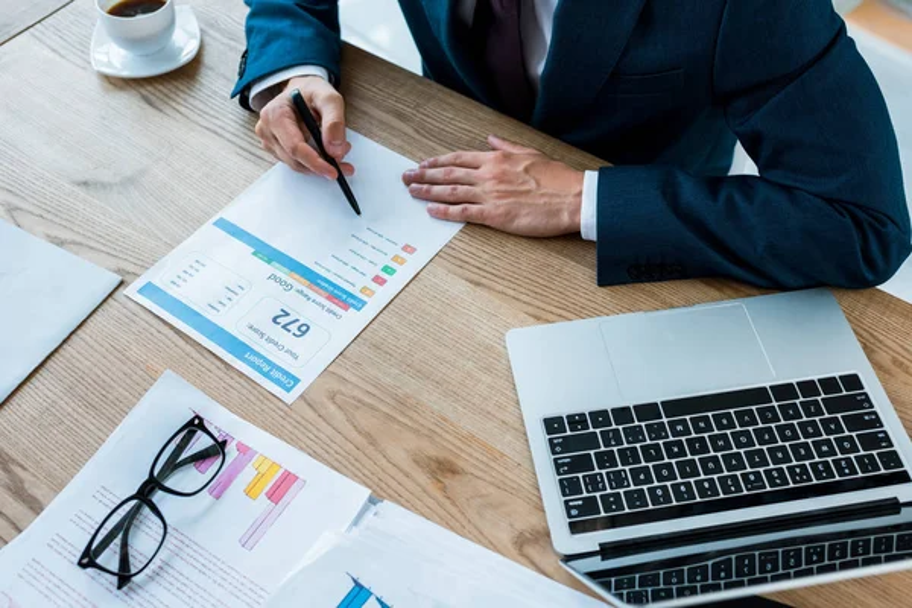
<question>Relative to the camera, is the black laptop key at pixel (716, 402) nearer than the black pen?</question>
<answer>yep</answer>
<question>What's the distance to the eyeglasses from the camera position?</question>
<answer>roughly 922 millimeters</answer>
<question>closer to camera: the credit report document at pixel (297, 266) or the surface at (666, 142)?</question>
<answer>the credit report document at pixel (297, 266)</answer>
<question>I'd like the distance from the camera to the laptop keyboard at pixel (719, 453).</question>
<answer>roughly 928 millimeters</answer>
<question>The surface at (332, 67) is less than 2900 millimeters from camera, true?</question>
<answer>yep</answer>
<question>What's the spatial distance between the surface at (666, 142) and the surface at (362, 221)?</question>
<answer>roughly 358 millimeters</answer>
